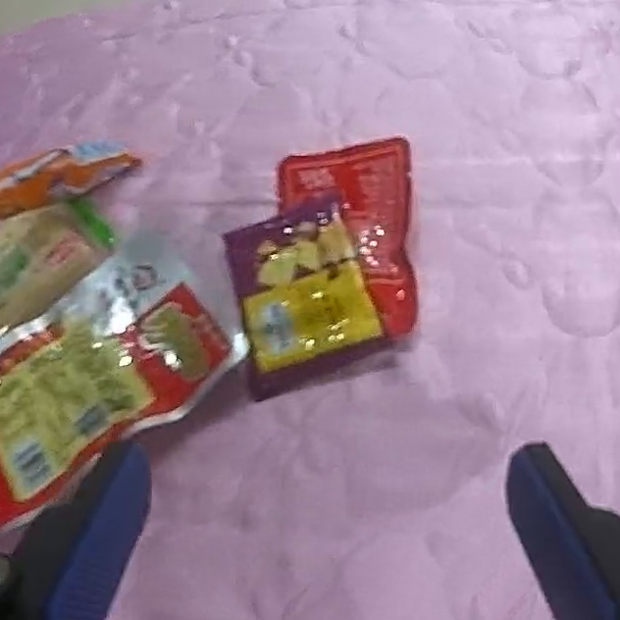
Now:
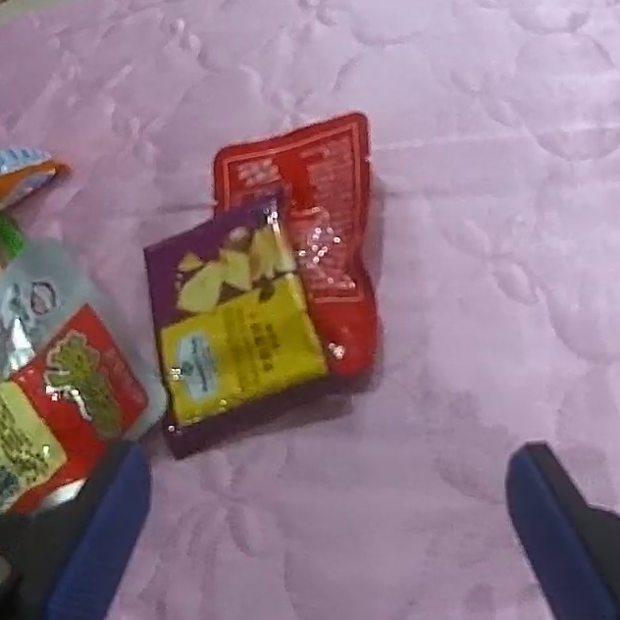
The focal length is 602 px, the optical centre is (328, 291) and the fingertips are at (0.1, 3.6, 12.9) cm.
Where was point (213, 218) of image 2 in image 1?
[281, 213]
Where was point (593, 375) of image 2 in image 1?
[573, 343]
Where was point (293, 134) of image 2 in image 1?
[347, 150]
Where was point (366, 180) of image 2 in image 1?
[407, 192]
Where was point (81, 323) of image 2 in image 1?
[177, 296]
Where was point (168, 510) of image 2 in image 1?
[250, 439]
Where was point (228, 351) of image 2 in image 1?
[303, 317]
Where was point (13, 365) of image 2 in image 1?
[113, 327]
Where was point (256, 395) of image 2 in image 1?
[325, 350]
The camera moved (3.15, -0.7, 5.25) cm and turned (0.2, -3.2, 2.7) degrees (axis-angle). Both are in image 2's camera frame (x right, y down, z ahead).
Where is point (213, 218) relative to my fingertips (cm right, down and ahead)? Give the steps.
Same point in image 1: (281, 213)
Lens distortion: small
With the camera's turn undone = (281, 213) rotated by (-0.2, 3.2, -2.7) degrees = (311, 217)
Disparity in x = 311 − 213 = 98 px
Pixels from centre = 311 − 328 = -17 px
Depth = (focal length × move right − pixels from centre × move ahead) / disparity = (602 × 3.15 − (-17) × 5.25) / 98 = (1896.3 − (-89.25)) / 98 = 1985.55 / 98 = 20.3 cm
Right of the camera = (x − centre x) × depth / focal length = (213 − 328) × 20.3 / 602 = -3.9 cm
Down from the camera = (y − centre y) × depth / focal length = (218 − 291) × 20.3 / 602 = -2.5 cm
From the fingertips = (right, down, depth) − fingertips = (-3.9, -2.5, 20.3) − (0.1, 3.6, 12.9) = (-4.0, -6.1, 7.4) cm
If I closed now, would that point be between the fingertips? no
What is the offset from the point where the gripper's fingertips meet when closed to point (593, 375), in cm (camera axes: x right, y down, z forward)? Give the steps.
Same point in image 1: (573, 343)
Lens distortion: too large to triangulate
Estimated depth ≈ 15.1 cm
Right of the camera ≈ 7.2 cm
Down from the camera ≈ 2.3 cm
From the fingertips = (right, down, depth) − fingertips = (7.2, 2.3, 15.1) − (0.1, 3.6, 12.9) = (7.1, -1.3, 2.2) cm
If I closed now, would that point be between the fingertips? no
